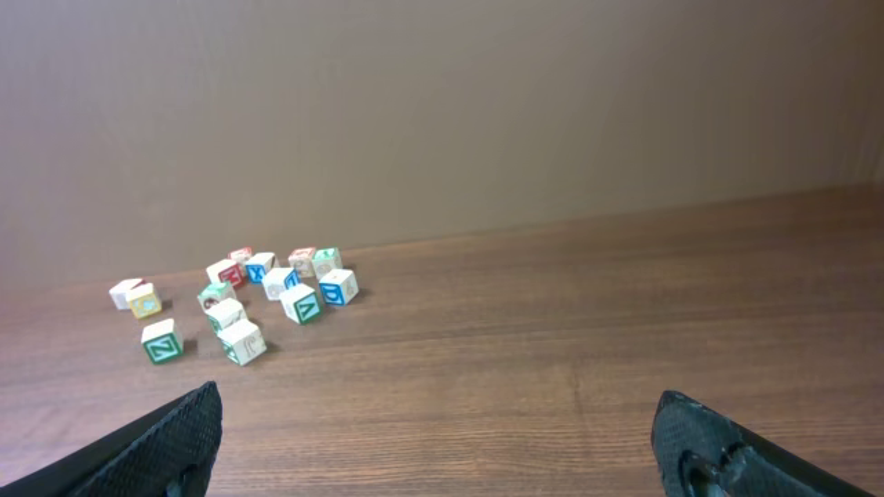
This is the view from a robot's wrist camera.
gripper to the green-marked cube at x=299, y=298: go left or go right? left
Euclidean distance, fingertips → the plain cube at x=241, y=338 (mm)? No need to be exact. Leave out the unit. 392
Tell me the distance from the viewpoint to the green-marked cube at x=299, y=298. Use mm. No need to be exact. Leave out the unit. 485
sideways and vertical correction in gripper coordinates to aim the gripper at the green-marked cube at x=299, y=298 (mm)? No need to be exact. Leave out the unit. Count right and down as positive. -152, 181
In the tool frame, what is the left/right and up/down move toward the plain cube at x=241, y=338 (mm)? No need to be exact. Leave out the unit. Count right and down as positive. -193, 190
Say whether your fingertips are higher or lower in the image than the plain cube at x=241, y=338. lower
